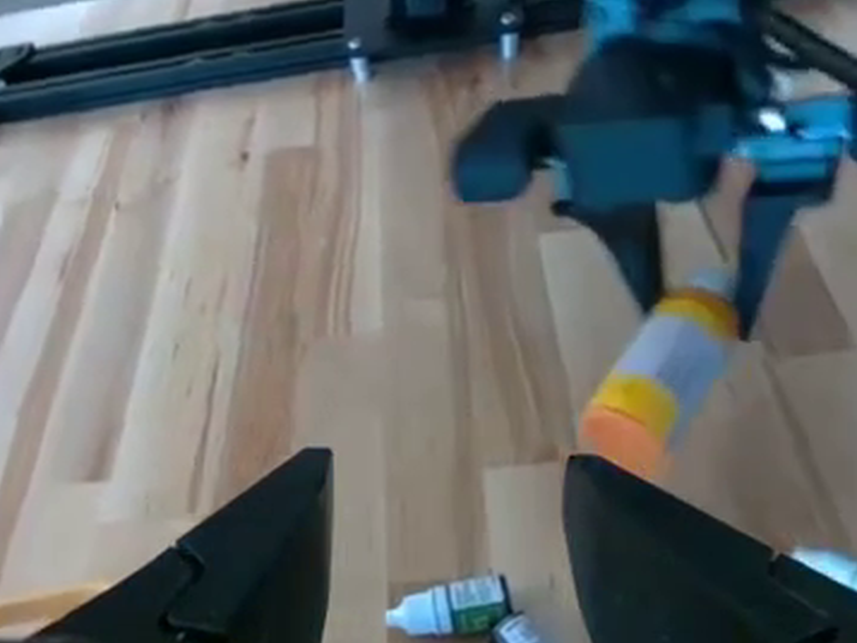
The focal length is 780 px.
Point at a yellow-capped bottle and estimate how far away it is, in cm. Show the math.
Location: (644, 406)
Opposite edges: (633, 346), (710, 390)
Size in the image = √((710 − 633)² + (390 − 346)²) = 89 px
Physical size ≈ 3.2 cm
Depth = focal length × physical size ÷ size in the image = 780 × 3.2 ÷ 89 = 28.0 cm
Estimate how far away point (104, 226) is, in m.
0.50
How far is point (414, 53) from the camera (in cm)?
54.4
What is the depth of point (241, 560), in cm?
7.1
